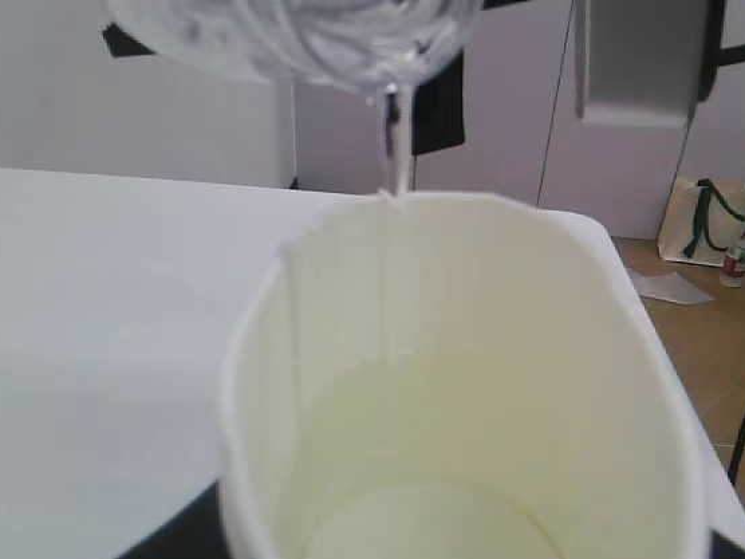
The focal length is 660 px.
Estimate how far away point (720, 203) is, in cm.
200.8
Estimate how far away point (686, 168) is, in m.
2.028
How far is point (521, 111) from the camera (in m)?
1.868
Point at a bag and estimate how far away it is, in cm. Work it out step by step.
Location: (709, 215)
Endpoints: (718, 265), (729, 184)
Span in pixels = √((729 − 718)² + (265 − 184)²) = 82 px
Physical span ≈ 24.8 cm
Depth = focal length × physical span / span in pixels = 660 × 24.8 / 82 = 199.6 cm
